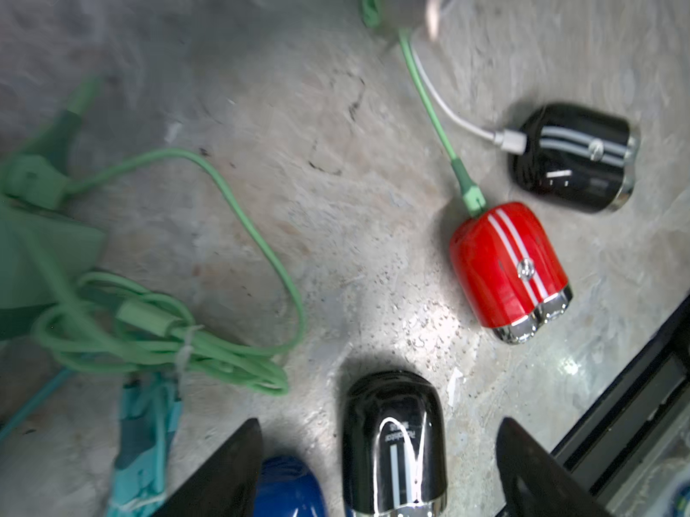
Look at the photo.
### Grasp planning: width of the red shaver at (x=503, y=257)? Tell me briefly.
Approximately 0.053 metres.

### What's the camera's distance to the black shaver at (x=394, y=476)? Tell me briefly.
Looks like 0.140 metres.

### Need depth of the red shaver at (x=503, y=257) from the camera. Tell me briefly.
The red shaver at (x=503, y=257) sits about 0.154 metres away.

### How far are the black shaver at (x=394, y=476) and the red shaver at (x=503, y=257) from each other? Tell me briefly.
0.116 metres

